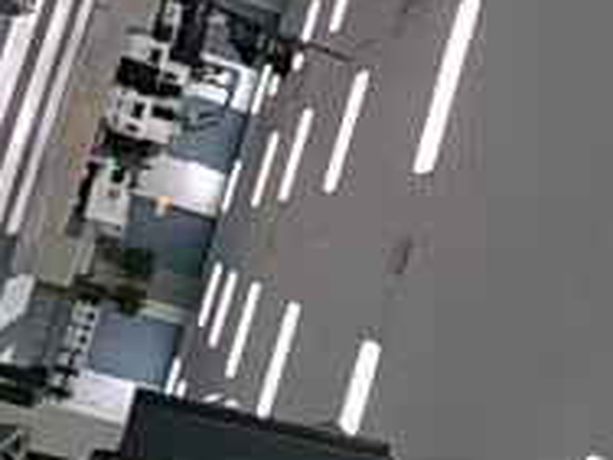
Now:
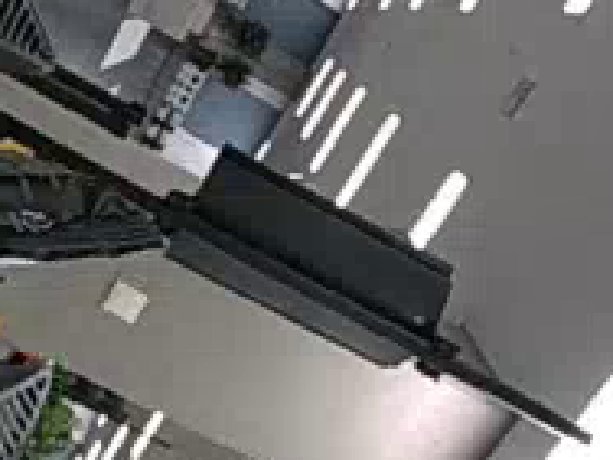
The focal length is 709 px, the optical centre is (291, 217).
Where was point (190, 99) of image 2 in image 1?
[89, 337]
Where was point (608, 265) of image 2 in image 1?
[531, 394]
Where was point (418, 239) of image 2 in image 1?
[350, 424]
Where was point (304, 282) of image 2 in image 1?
out of view
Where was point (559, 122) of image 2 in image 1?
[443, 271]
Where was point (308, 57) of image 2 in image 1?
[196, 267]
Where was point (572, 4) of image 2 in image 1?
[419, 165]
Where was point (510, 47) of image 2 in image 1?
[378, 214]
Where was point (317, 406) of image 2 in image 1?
out of view
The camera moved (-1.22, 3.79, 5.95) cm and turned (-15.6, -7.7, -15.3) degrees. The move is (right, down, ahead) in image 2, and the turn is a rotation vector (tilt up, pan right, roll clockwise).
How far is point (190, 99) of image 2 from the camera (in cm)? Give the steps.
Same point in image 1: (89, 337)
Lens distortion: small
With the camera's turn undone = (89, 337) rotated by (15.6, 7.7, 15.3) degrees = (190, 100)
Shift in y = 100 - 99 = 1 px, too small to triangulate
Estimated depth ≈ 1222.2 cm
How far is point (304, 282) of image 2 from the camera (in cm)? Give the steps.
Same point in image 1: out of view, so can't triangulate
Estimated depth ≈ 172.7 cm
